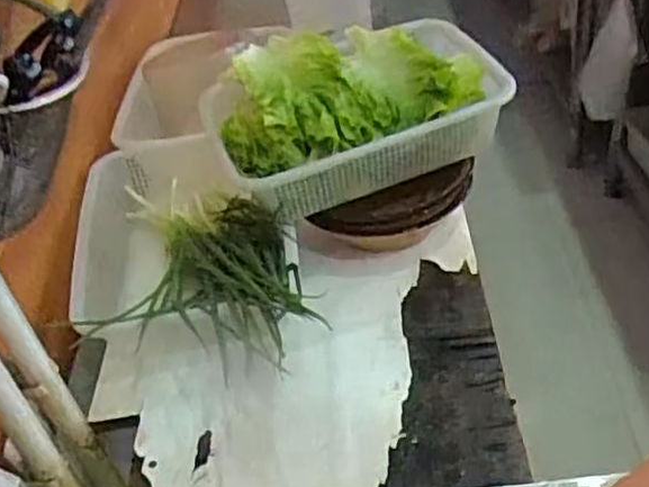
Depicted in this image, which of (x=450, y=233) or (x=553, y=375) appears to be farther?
(x=553, y=375)

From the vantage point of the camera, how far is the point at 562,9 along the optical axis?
2105mm

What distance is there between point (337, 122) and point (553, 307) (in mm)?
1131

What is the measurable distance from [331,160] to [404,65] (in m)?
0.154

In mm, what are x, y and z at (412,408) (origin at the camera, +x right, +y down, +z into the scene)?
(79, 149, 662)

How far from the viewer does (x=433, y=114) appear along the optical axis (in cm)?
73.0

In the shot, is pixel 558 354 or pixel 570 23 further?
pixel 570 23

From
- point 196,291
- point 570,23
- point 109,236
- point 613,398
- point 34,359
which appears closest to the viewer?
point 34,359

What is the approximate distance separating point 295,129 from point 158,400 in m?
0.288

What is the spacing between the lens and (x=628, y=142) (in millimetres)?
1799

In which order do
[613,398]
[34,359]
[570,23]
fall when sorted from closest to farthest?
[34,359] → [613,398] → [570,23]

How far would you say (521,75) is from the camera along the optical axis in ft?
7.117

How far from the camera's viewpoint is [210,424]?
68.3cm

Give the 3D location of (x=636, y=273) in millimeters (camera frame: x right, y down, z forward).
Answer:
(705, 68, 1650)

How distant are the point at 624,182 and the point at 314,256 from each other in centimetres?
120.4

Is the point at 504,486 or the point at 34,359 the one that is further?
the point at 34,359

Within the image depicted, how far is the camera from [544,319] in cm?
170.3

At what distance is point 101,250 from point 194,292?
0.456 ft

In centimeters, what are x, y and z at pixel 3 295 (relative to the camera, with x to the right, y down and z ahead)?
(-24.7, 4.2, 61.4)

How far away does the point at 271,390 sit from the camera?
2.268 ft

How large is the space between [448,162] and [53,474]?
47.3cm

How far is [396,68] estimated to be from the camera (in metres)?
0.804

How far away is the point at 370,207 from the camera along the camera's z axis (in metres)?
0.802
